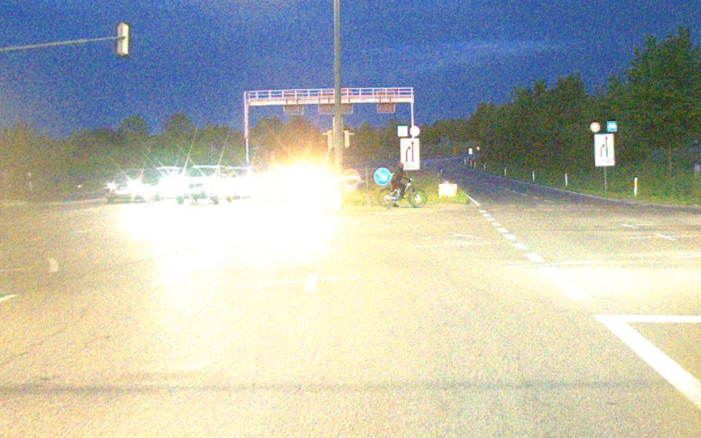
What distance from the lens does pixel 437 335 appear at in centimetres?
1035

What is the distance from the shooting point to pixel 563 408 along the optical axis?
7.17 meters

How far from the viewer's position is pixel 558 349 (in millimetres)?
9548

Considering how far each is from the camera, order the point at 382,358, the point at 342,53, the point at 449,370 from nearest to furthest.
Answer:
1. the point at 449,370
2. the point at 382,358
3. the point at 342,53

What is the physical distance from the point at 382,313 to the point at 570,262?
24.3 ft

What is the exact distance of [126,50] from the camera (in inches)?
1679

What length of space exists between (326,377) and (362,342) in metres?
1.78

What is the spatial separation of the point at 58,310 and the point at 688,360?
702 cm

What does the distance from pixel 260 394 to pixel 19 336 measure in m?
3.71

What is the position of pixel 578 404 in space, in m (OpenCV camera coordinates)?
(1.51, 1.18, 7.25)

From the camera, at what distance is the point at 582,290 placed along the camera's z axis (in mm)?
14352

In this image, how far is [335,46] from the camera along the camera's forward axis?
1647 inches

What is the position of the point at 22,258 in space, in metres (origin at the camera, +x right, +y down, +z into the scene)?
(-5.91, 0.66, 20.62)

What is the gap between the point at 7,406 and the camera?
24.6 ft

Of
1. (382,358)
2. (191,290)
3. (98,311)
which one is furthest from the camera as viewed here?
(191,290)

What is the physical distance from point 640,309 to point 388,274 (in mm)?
5468

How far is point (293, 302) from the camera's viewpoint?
1327 cm

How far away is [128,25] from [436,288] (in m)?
30.7

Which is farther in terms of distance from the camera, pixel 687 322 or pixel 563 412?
pixel 687 322

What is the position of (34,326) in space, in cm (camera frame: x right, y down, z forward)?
(-309, 101, 1123)

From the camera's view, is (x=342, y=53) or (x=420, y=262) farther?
(x=342, y=53)

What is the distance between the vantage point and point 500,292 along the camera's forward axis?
14.3 meters

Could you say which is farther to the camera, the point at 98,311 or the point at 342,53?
the point at 342,53
